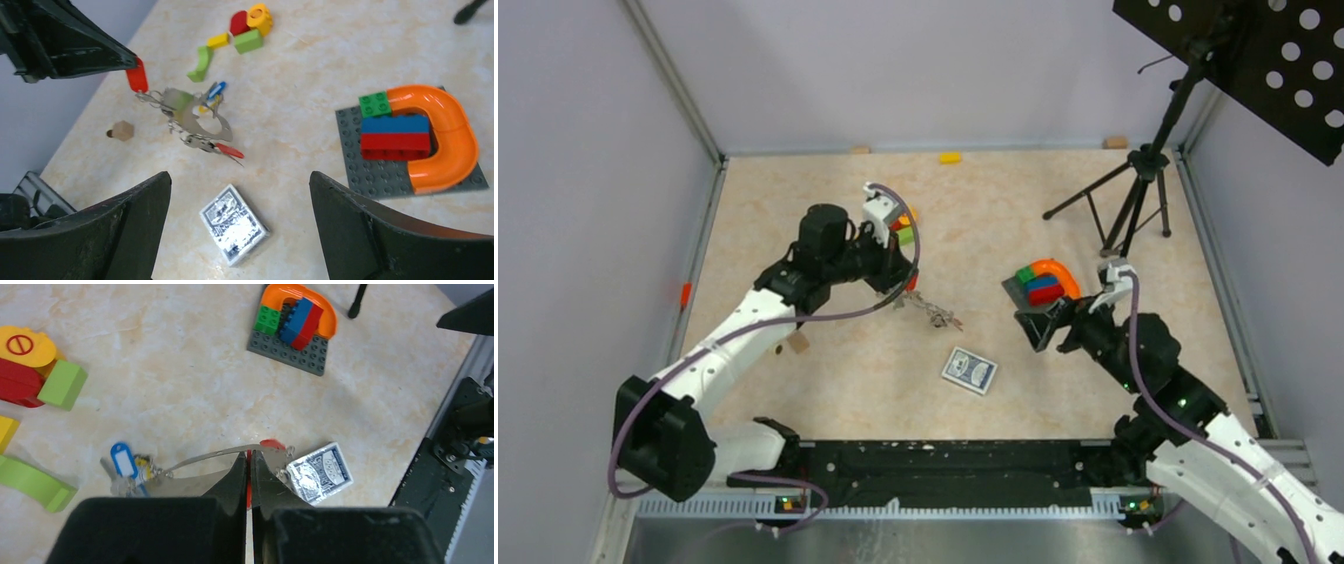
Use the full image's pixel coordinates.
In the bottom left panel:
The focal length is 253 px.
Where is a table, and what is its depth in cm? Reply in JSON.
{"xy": [175, 371], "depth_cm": 34.1}
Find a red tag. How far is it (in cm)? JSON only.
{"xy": [271, 444], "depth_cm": 35.5}
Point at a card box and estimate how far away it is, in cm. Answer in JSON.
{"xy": [320, 471], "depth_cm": 34.6}
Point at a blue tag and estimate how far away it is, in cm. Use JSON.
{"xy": [120, 459], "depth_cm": 29.4}
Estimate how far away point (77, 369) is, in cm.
28.5
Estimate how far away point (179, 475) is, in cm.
31.4
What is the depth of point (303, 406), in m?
0.384
